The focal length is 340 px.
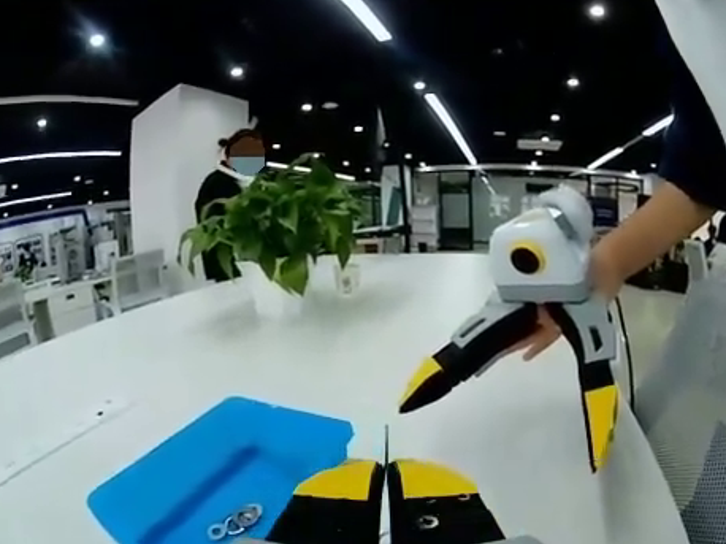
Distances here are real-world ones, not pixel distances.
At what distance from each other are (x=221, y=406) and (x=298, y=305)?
0.552m

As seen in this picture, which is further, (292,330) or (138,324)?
(138,324)

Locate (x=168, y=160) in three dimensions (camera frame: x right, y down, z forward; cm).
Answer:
(-190.0, -113.4, 276.6)

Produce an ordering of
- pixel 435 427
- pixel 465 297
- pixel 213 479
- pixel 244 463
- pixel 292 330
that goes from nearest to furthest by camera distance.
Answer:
pixel 213 479 → pixel 244 463 → pixel 435 427 → pixel 292 330 → pixel 465 297

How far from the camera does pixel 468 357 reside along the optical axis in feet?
0.816

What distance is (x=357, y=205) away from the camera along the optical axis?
2.334ft

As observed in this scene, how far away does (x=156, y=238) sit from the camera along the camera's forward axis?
9.588ft

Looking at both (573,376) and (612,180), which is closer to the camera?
(573,376)

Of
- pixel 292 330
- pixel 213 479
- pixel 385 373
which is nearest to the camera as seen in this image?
pixel 213 479

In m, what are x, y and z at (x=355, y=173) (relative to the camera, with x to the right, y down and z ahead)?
(-0.134, -1.700, 5.612)

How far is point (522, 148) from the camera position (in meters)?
5.045

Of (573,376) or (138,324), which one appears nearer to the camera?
(573,376)

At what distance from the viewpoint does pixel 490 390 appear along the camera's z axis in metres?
0.340

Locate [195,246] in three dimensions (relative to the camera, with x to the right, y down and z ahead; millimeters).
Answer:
(-323, -56, 590)

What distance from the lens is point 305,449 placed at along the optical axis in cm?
23.2

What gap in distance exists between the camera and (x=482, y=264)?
132.9 cm

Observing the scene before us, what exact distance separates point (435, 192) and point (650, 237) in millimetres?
5575

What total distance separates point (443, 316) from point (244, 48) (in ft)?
11.143

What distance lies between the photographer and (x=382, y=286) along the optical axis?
0.982 metres

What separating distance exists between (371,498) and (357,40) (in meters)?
3.693

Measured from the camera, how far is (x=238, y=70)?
2987 millimetres

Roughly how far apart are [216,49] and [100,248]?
2.286m

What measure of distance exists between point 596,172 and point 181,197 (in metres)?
6.194
